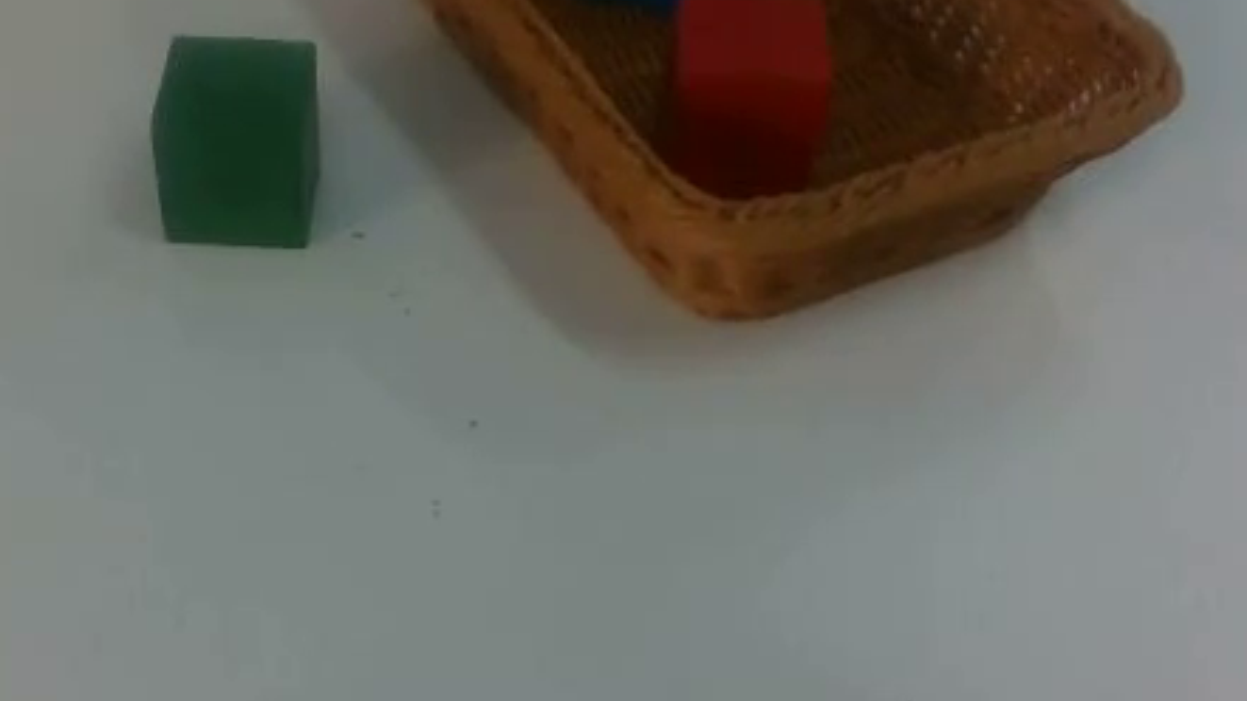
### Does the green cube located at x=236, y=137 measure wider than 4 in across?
no

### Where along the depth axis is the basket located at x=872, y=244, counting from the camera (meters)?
0.556 m

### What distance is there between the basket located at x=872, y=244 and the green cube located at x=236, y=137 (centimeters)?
20.6 cm

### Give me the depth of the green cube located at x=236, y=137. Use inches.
22.0 in

